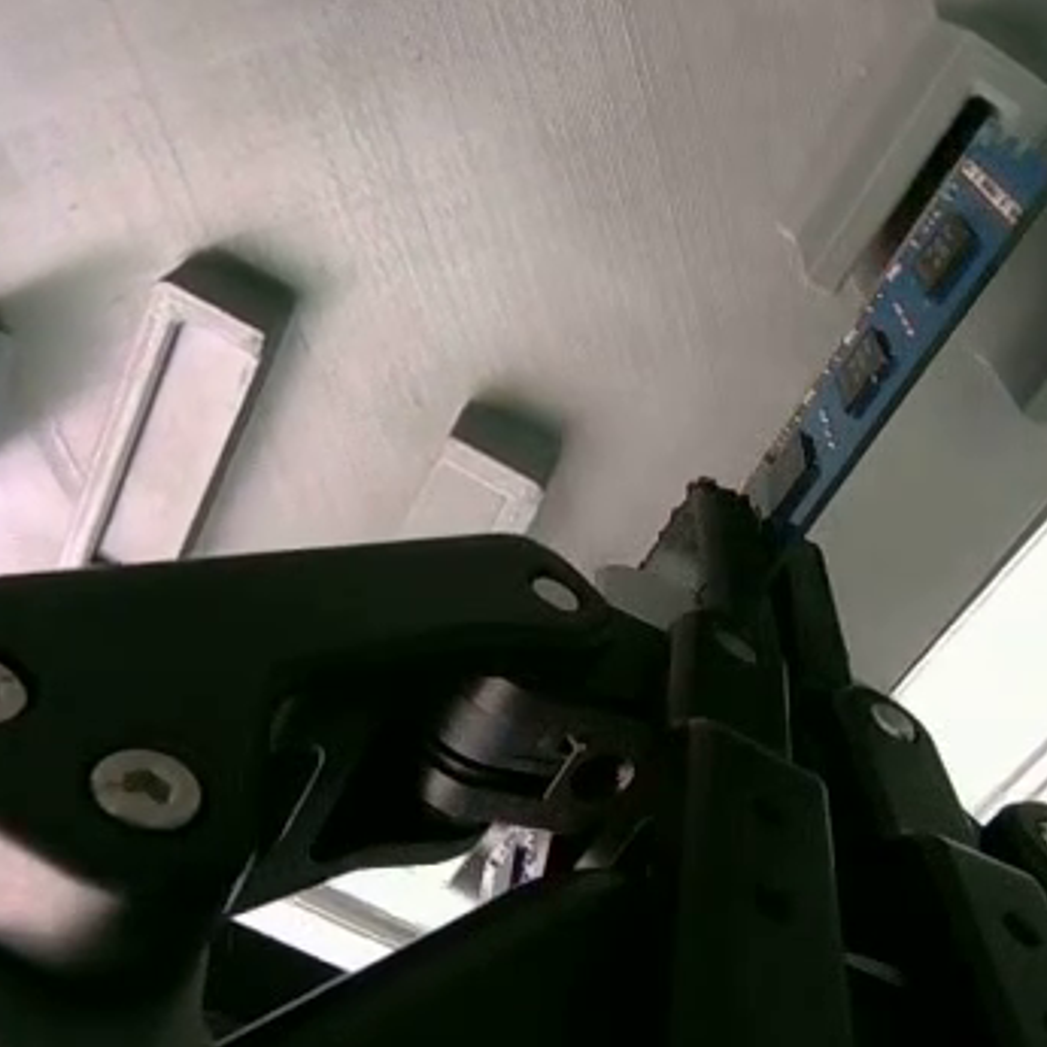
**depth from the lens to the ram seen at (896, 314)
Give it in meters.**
Its depth is about 0.147 meters.

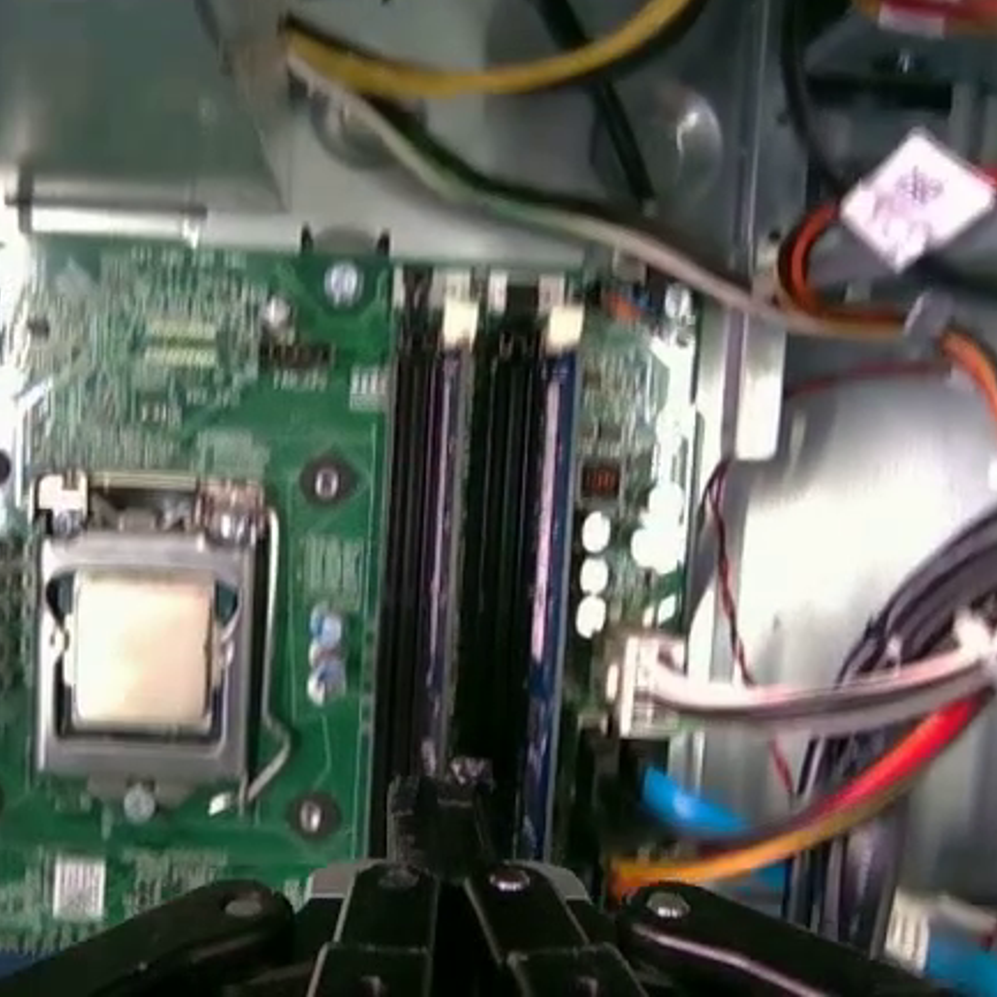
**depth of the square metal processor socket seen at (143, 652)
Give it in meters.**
Its depth is about 0.196 meters.

